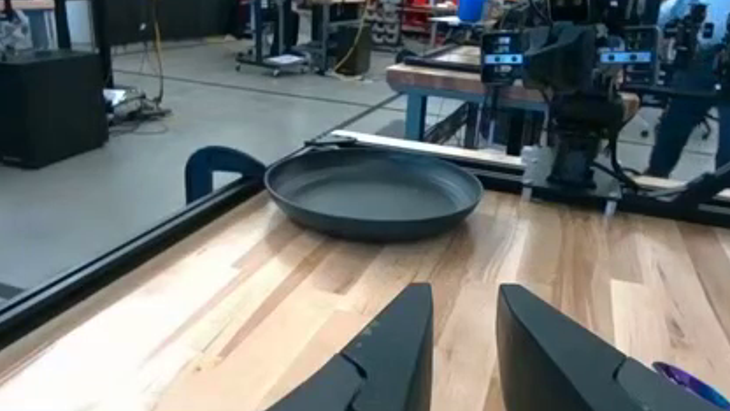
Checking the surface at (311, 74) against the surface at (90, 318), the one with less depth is the surface at (90, 318).
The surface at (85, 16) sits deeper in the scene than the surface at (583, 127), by 3.78 m.
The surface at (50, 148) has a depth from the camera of 3.59 m.
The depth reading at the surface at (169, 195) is 3.25 m.
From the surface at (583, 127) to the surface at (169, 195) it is 2.87 m.
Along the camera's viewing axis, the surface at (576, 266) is 0.56 m out.
